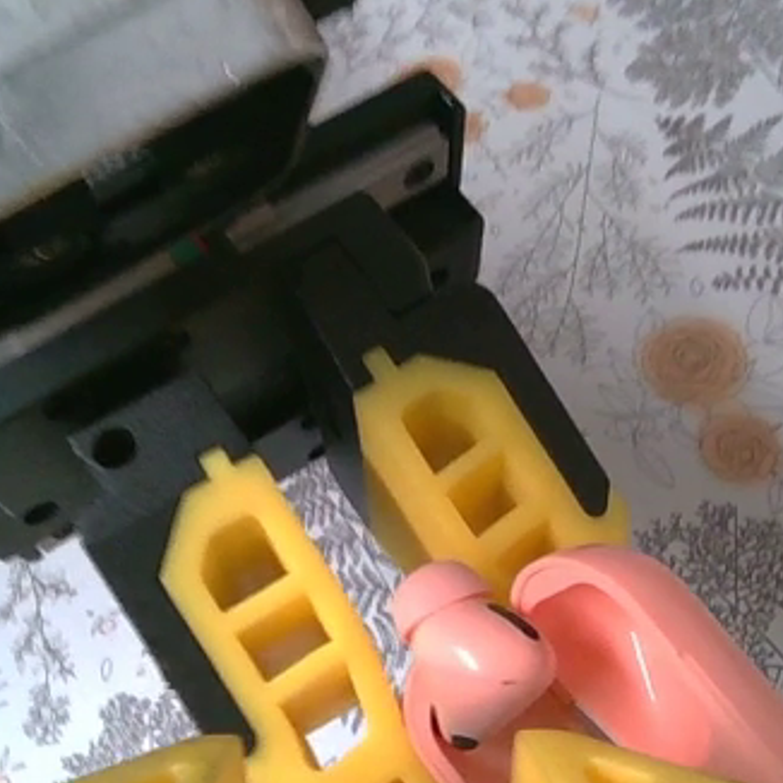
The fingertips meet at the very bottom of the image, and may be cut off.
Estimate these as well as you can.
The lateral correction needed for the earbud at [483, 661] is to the right.
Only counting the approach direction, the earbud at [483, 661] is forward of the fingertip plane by 1.5 cm.
